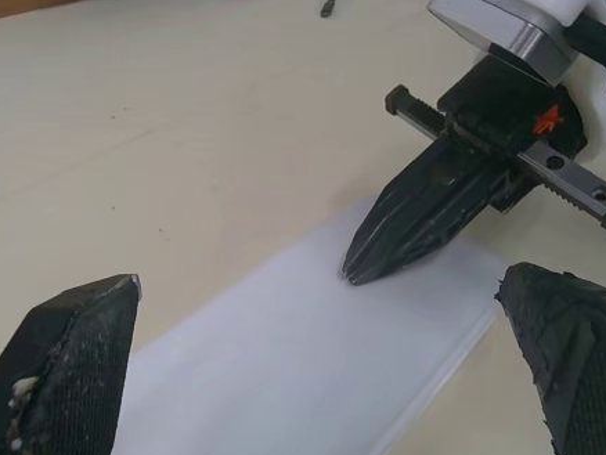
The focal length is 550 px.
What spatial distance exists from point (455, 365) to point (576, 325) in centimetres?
16.0

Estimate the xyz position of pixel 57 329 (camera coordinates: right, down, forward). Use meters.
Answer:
(-0.032, 0.014, 0.070)

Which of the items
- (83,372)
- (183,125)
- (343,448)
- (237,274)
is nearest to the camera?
(83,372)

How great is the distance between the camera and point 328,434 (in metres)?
0.200

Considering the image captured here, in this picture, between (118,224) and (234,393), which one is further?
(118,224)

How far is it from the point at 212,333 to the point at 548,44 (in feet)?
0.528

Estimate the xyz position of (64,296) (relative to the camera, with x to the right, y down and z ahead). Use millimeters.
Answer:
(-37, 11, 82)

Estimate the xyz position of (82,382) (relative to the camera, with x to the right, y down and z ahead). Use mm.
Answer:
(-30, 21, 72)

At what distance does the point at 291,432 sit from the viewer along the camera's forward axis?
19.8cm

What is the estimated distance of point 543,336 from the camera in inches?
3.56

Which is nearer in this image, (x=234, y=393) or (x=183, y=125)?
(x=234, y=393)

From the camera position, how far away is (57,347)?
0.067 m

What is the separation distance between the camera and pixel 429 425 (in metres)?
0.210

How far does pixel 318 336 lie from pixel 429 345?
4.8 cm

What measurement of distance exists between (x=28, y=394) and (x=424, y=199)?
0.204 m

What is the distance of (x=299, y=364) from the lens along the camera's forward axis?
0.221 metres

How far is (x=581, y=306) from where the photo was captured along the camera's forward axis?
0.080 m

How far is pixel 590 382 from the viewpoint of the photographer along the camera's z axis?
7.7 centimetres

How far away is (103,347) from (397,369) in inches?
6.52

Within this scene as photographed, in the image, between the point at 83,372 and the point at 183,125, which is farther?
the point at 183,125

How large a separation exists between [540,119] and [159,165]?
205 millimetres

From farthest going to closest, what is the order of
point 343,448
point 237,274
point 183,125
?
point 183,125
point 237,274
point 343,448

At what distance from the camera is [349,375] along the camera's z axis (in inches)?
8.69
